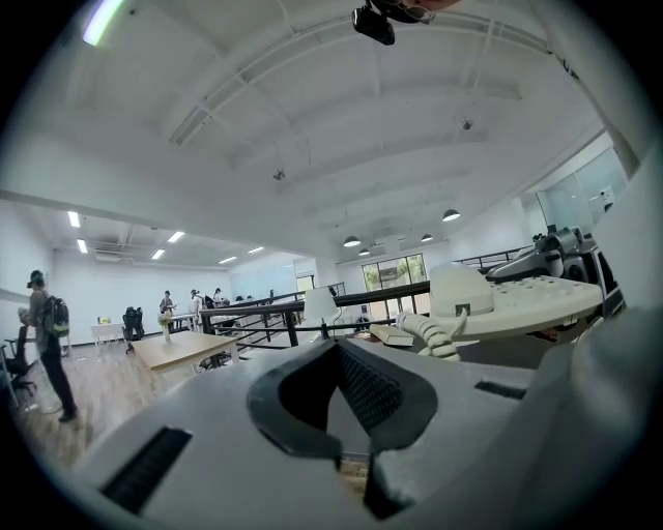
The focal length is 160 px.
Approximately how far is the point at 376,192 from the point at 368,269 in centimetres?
346.9

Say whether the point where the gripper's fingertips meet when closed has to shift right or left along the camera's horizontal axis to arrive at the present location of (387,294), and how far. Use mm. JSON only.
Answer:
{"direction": "right", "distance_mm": 376}

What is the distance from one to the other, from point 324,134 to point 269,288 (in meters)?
5.59

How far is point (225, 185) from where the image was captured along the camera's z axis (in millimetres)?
2447

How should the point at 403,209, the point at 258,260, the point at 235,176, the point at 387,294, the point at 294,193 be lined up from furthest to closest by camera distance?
the point at 258,260 → the point at 403,209 → the point at 294,193 → the point at 235,176 → the point at 387,294

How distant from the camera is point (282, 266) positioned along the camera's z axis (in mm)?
6242

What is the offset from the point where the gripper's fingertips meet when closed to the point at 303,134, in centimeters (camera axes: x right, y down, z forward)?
(-51.4, -232.3, 209.4)

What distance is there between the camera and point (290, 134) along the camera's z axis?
214.8cm

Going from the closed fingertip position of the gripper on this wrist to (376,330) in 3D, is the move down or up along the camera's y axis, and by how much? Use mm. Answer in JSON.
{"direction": "down", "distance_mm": 310}

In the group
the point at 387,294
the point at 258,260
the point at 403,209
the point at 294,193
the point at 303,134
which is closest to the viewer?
the point at 387,294

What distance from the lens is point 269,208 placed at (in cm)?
361.3

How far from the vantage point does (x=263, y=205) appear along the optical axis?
11.241ft

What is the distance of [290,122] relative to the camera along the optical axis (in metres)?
1.93

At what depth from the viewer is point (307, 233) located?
16.997 ft

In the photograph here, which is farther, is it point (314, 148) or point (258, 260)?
point (258, 260)

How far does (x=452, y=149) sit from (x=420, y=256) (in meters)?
4.55

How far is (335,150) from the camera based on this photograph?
9.084 feet

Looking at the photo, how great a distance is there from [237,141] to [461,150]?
4.79m

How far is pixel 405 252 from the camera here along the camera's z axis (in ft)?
21.42

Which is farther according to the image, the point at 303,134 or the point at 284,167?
the point at 284,167

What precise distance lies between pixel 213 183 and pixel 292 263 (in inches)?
166.66

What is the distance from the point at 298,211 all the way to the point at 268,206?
133.2 cm

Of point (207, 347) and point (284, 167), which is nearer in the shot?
point (207, 347)

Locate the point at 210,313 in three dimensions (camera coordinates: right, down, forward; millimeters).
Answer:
(-1595, 623, 1710)

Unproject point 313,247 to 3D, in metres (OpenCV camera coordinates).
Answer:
(-0.677, -0.633, 5.484)

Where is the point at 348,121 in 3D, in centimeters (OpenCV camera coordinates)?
(27.5, -247.9, 212.0)

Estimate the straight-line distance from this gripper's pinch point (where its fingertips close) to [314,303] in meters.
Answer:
0.81
